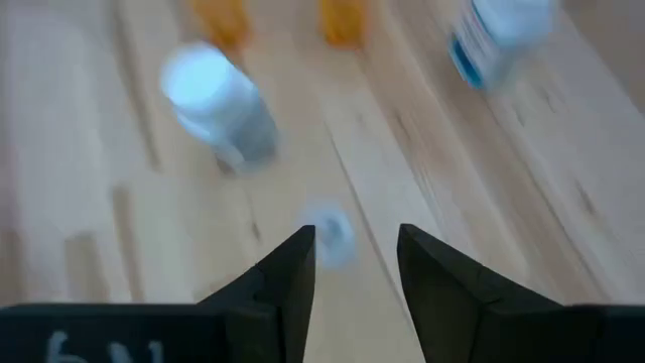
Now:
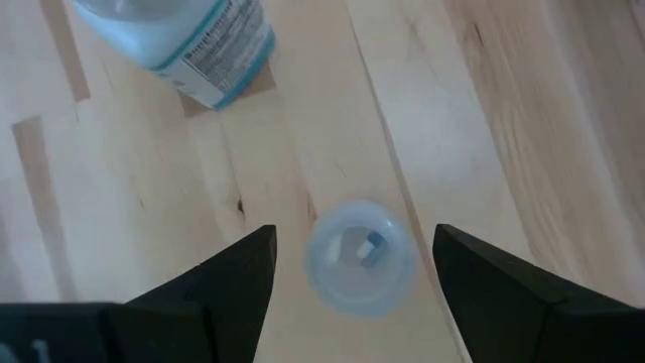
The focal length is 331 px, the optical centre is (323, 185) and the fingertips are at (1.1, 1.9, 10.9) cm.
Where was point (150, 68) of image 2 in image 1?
[212, 143]
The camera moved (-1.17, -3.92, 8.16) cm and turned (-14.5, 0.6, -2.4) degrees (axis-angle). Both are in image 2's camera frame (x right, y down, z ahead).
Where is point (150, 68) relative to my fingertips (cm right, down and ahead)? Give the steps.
In image 1: (212, 143)
Lens distortion: small
With the camera's turn undone = (212, 143) rotated by (14.5, -0.6, 2.4) degrees = (204, 48)
Disparity in x = 204 - 150 = 54 px
Pixels from centre = 204 - 323 = -119 px
Depth = (focal length * move right - pixels from centre * move ahead) / disparity = (331 * (-1.17) - (-119) * 8.16) / 54 = (-387.27 - (-971.04)) / 54 = 583.77 / 54 = 10.8 cm
Right of the camera = (x - centre x) * depth / focal length = (150 - 323) * 10.8 / 331 = -5.6 cm
Down from the camera = (y - centre y) * depth / focal length = (68 - 185) * 10.8 / 331 = -3.8 cm
From the fingertips = (right, down, depth) - fingertips = (-5.6, -3.8, 10.8) - (1.1, 1.9, 10.9) = (-6.7, -5.7, -0.1) cm
Would the fingertips close on that exact spot? no
